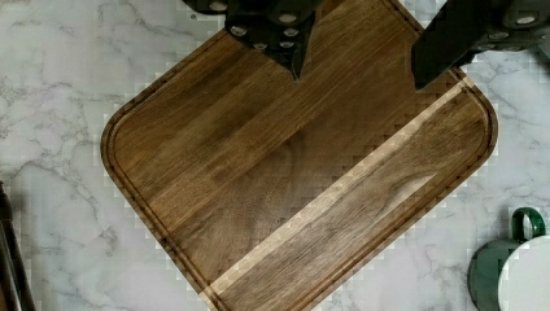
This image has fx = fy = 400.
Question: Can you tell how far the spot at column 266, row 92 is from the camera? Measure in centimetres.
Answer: 47.5 centimetres.

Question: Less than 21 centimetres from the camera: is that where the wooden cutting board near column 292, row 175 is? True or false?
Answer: False.

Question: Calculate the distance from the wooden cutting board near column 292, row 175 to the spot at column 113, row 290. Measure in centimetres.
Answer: 24.3 centimetres.

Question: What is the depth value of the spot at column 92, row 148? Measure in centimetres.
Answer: 47.8 centimetres.

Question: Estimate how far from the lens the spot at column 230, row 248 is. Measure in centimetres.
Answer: 45.0 centimetres.

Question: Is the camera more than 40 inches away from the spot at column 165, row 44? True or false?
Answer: False.

